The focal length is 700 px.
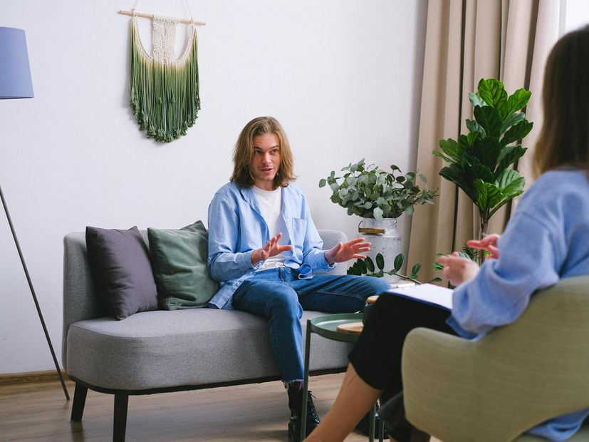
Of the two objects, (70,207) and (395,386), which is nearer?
(395,386)

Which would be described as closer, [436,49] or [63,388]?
[63,388]

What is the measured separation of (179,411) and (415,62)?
2.60 meters

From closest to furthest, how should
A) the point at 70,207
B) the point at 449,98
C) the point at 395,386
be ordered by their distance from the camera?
the point at 395,386, the point at 70,207, the point at 449,98

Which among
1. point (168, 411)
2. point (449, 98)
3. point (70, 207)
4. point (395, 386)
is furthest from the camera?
point (449, 98)

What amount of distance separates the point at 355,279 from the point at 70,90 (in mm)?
1614

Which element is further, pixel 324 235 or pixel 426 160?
pixel 426 160

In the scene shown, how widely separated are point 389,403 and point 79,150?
2303 mm

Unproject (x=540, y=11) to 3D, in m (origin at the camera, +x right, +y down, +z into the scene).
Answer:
(1.23, -1.04, 3.50)

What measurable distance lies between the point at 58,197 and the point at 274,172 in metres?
1.07

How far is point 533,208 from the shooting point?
1179 mm

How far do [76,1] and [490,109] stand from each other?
1987mm

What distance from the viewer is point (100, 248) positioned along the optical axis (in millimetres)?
2505

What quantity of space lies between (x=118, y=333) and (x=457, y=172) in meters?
1.88

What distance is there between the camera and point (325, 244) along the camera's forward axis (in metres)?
3.22

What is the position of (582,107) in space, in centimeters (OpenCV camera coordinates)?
(51, -20, 123)

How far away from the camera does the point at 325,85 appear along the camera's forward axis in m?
3.98

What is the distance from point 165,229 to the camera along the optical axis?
110 inches

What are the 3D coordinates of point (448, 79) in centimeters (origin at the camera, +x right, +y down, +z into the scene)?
(89, -82, 406)

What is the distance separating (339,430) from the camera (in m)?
1.55

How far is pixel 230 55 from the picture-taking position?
367 centimetres

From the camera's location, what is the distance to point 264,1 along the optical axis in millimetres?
3757

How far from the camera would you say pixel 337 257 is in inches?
110
